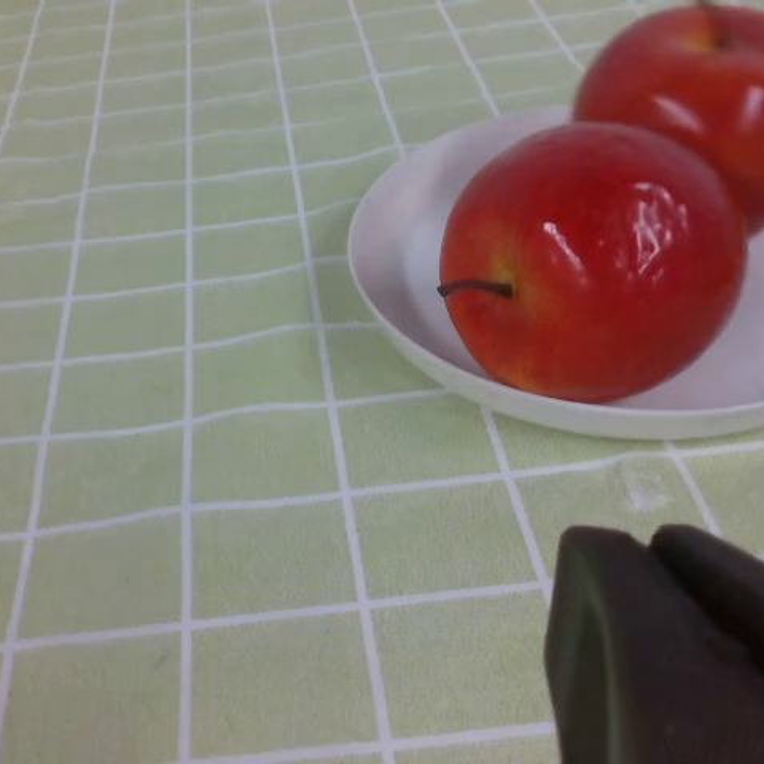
left or right: which way must the white plate @ x=726, y=393 shift to be centred horizontally in the frame?
A. left B. right
A. left
Is the apple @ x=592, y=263 narrow enough for the jaws at an opening of 4 cm?
A. Yes B. No
B. No
hey, in this photo is the apple on the left or right side of the white plate @ x=726, y=393?
A. right B. left
B. left
Starting from the apple, which way in the image do you go to reach the white plate @ x=726, y=393: up or down?
A. down B. up
A. down
